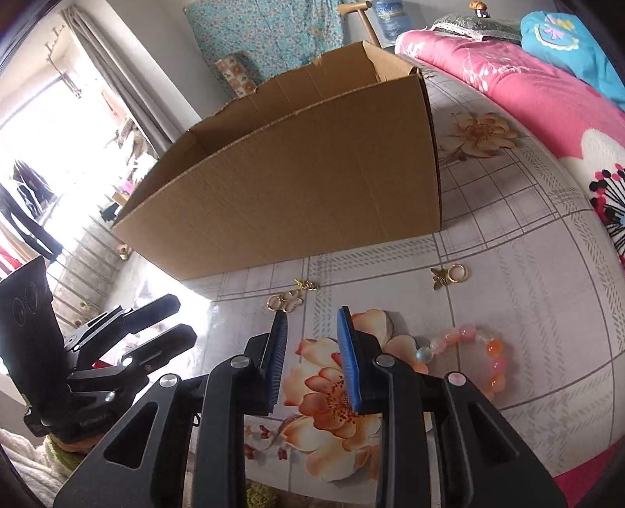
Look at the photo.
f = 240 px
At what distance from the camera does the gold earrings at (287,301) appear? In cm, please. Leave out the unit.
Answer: 18
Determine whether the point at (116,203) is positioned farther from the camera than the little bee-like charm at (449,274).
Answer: Yes
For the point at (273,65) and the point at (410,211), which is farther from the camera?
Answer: point at (273,65)
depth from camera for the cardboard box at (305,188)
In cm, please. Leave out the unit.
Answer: 13
